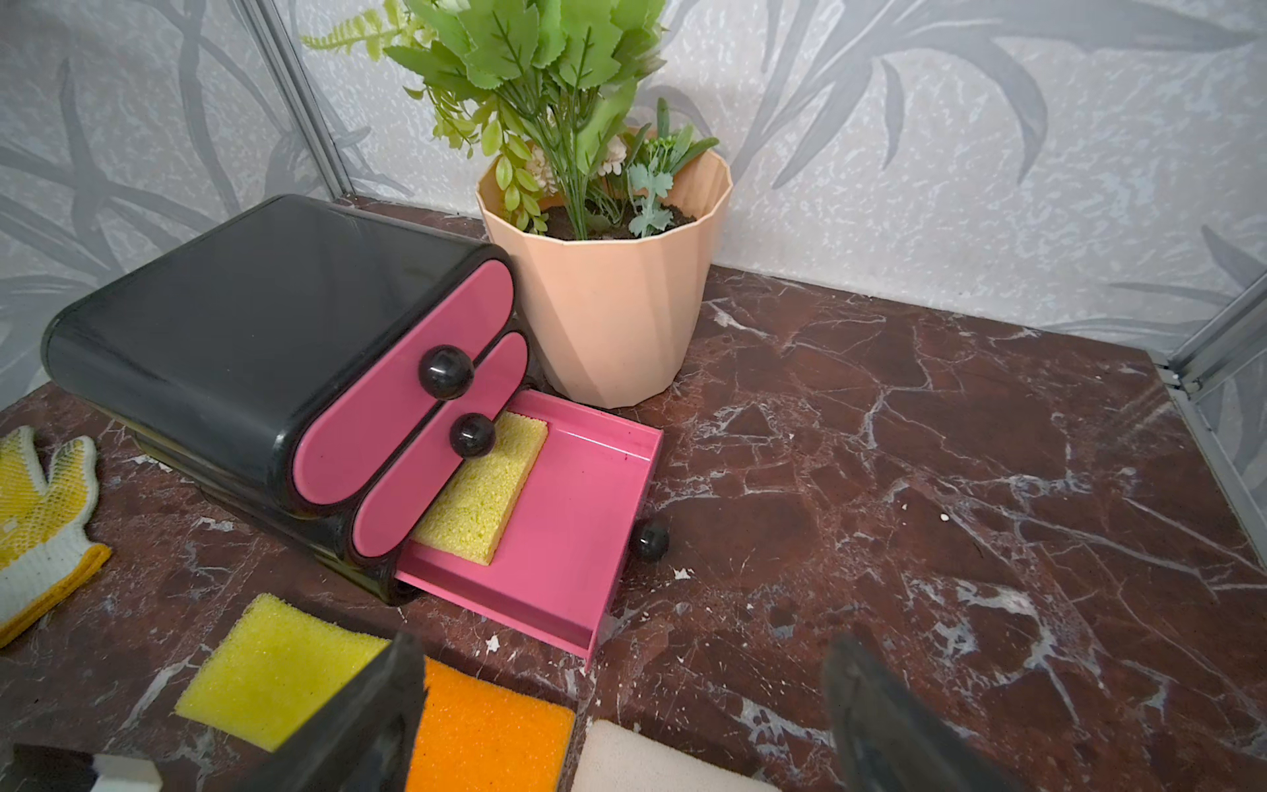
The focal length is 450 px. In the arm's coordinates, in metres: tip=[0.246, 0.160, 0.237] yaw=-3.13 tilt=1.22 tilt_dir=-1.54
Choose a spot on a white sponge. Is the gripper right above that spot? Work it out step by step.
White sponge: pixel (650, 760)
Spot straight below the gripper: (643, 774)
Offset right in the picture ≈ 0.005 m
Offset up in the picture ≈ 0.006 m
Picture right, in the arm's axes = (cos(yaw), sin(yaw)) = (cos(-3.13), sin(-3.13)) = (-1.000, -0.012)
Picture up, in the arm's axes = (-sin(yaw), cos(yaw)) = (0.012, -1.000)
Move = offset right × picture right + offset up × picture up = 0.005 × (-1.000, -0.012) + 0.006 × (0.012, -1.000) = (-0.005, -0.006) m
New position = tip + move = (0.246, 0.160) + (-0.005, -0.006) = (0.241, 0.154) m
Distance to move = √((-0.005)² + (-0.006)²) = 0.008 m
Lined up (within 0.02 m)? 0.008 < 0.02, so yes
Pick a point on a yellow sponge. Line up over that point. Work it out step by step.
Yellow sponge: pixel (480, 490)
Spot straight below the gripper: (643, 774)
Offset right in the picture ≈ -0.123 m
Offset up in the picture ≈ 0.163 m
Picture right, in the arm's axes = (cos(yaw), sin(yaw)) = (cos(-3.13), sin(-3.13)) = (-1.000, -0.012)
Picture up, in the arm's axes = (-sin(yaw), cos(yaw)) = (0.012, -1.000)
Move = offset right × picture right + offset up × picture up = -0.123 × (-1.000, -0.012) + 0.163 × (0.012, -1.000) = (0.125, -0.162) m
New position = tip + move = (0.246, 0.160) + (0.125, -0.162) = (0.371, -0.002) m
Distance to move = √(0.125² + (-0.162)²) = 0.205 m
Lined up before the move (within 0.02 m)? 0.205 ≥ 0.02, so no
